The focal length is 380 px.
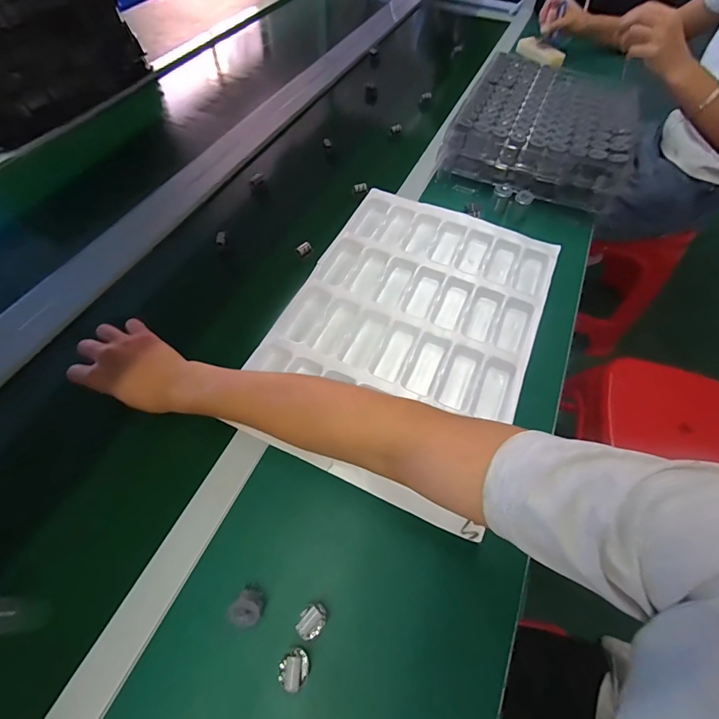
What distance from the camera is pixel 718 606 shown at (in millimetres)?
158

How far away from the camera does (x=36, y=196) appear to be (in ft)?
2.947

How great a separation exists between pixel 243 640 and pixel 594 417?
74.1cm

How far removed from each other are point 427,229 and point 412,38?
58.49 inches

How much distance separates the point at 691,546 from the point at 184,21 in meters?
1.437

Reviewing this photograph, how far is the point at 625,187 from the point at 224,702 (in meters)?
1.186

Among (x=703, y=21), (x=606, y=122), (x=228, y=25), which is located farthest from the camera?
(x=228, y=25)

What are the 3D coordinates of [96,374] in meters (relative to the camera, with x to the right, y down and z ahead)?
(-0.275, 0.015, 0.396)

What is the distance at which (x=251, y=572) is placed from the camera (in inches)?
14.66

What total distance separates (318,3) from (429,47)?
1.573 feet

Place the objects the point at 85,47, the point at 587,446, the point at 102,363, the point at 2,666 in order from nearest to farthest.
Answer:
1. the point at 587,446
2. the point at 102,363
3. the point at 2,666
4. the point at 85,47

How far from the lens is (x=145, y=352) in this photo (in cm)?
40.2

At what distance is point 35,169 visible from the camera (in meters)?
0.857

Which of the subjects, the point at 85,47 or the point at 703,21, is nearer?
the point at 85,47

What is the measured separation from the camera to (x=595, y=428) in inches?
30.12

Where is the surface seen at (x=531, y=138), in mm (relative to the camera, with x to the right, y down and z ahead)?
(287, -368, 631)

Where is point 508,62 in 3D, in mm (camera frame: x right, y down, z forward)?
(302, -602, 768)

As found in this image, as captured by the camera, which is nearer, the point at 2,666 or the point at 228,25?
the point at 2,666

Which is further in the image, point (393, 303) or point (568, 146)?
point (568, 146)

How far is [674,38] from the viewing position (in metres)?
0.620

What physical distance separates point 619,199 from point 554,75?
35.2 centimetres

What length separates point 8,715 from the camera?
1.540 ft

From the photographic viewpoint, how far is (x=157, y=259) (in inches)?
34.59
